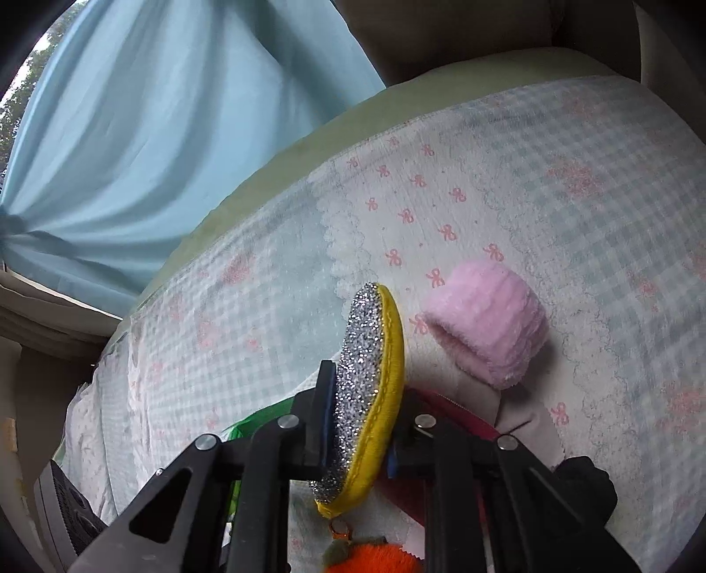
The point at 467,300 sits 5.0 inches from the camera.
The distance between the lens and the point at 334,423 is 3.4 inches.
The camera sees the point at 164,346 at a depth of 14.2 inches.
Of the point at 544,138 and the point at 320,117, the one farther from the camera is the point at 320,117.
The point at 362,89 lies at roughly 18.2 inches from the camera.
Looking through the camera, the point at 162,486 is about 1.8 inches away.
